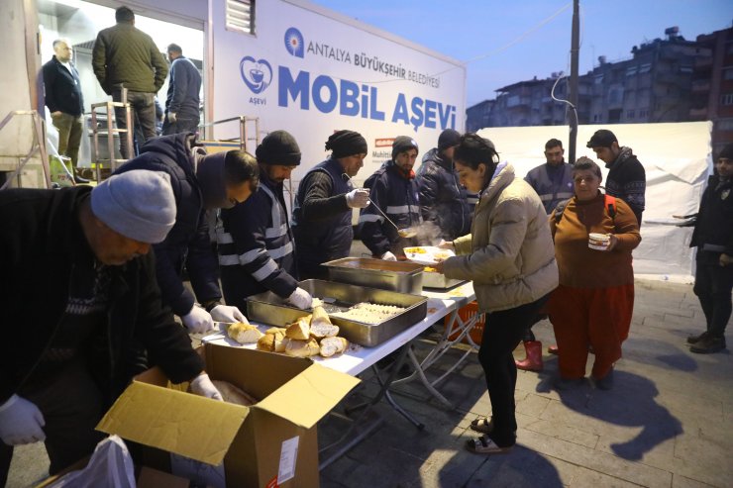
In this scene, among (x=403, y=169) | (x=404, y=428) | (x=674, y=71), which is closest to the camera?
(x=404, y=428)

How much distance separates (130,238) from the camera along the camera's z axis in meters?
1.37

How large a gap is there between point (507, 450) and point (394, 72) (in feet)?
22.8

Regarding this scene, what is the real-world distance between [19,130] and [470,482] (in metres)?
4.45

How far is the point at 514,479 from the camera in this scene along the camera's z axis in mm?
2637

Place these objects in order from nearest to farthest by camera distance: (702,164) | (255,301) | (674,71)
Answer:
(255,301), (702,164), (674,71)

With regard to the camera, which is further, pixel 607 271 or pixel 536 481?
pixel 607 271

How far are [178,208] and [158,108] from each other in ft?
21.0

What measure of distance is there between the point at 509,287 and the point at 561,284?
140 centimetres

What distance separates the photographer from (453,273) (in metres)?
2.67

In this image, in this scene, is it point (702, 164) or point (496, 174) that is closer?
point (496, 174)

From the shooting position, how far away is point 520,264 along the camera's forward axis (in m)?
2.59

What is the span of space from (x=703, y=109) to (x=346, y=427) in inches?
2114

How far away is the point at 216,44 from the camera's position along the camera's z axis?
17.0 ft

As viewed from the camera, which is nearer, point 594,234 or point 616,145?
point 594,234

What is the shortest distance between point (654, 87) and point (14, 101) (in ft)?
171

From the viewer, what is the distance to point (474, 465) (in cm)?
274

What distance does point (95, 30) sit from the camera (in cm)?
632

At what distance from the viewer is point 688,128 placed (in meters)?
9.52

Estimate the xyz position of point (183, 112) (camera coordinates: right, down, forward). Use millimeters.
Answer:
(-2228, -1606, 5832)

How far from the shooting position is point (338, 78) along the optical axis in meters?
7.05

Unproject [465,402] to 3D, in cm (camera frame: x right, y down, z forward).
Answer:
(72, 116, 349)

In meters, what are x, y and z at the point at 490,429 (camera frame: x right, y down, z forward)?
(0.78, 1.16, 2.99)
